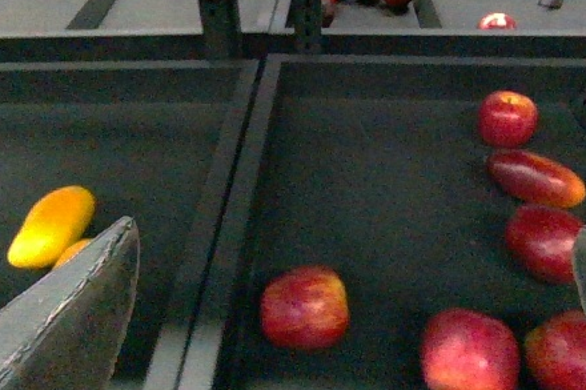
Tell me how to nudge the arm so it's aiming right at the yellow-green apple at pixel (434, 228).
not in this picture
